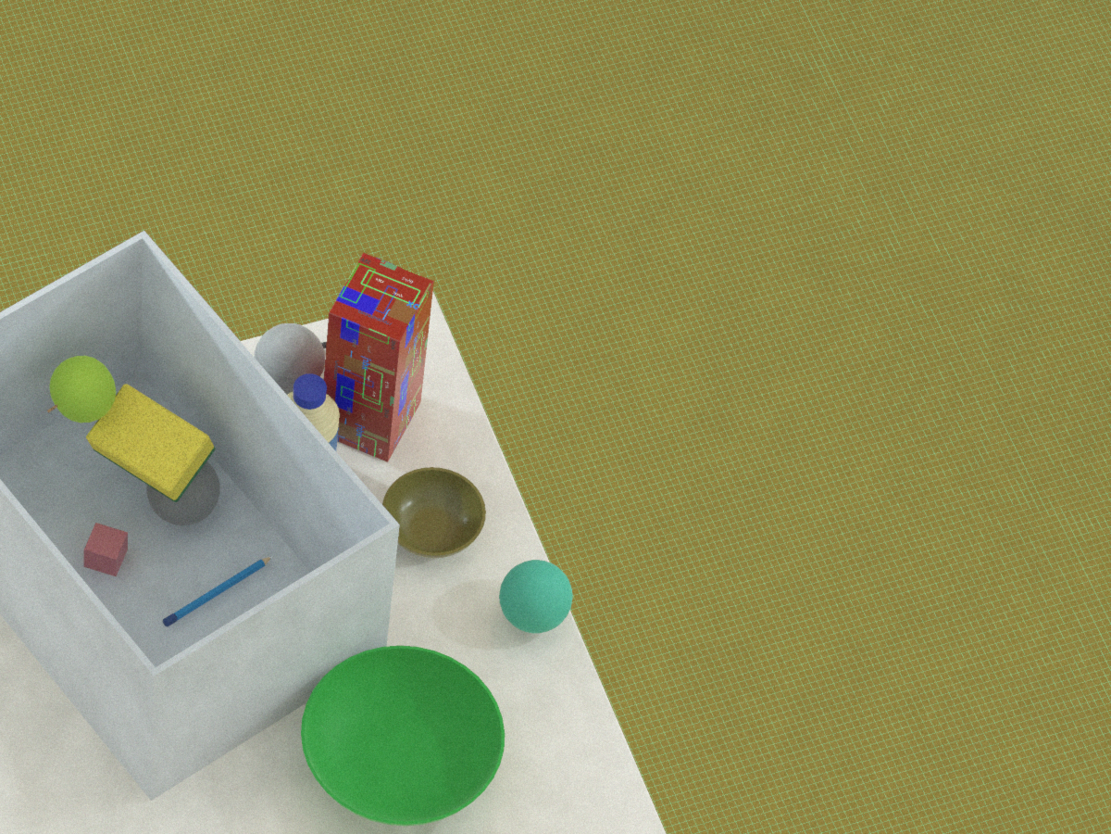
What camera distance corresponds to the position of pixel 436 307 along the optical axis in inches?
169.36

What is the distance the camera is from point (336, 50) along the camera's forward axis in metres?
5.61

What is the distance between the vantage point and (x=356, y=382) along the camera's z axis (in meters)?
4.12

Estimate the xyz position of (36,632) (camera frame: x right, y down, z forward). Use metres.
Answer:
(-0.461, 0.191, 4.013)

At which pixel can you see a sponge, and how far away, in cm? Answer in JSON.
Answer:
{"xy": [151, 443], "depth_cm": 406.7}

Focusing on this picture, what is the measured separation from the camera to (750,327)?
5428 millimetres

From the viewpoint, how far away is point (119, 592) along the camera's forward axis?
4096mm

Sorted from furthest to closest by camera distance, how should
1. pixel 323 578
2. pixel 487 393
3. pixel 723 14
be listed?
pixel 723 14
pixel 487 393
pixel 323 578

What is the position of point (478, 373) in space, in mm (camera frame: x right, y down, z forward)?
(-92, -51, 5358)

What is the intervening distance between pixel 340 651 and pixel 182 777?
17.8 cm

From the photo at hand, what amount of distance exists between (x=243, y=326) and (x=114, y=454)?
1.31 meters

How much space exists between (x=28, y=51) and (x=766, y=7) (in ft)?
3.05

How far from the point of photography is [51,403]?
415.9cm

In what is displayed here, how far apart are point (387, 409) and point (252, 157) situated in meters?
1.43

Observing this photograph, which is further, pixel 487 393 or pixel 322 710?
pixel 487 393

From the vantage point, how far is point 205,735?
3959 mm

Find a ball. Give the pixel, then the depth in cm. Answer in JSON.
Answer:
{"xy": [535, 596], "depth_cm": 406.2}

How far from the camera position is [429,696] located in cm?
405.3

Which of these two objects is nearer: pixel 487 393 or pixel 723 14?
pixel 487 393
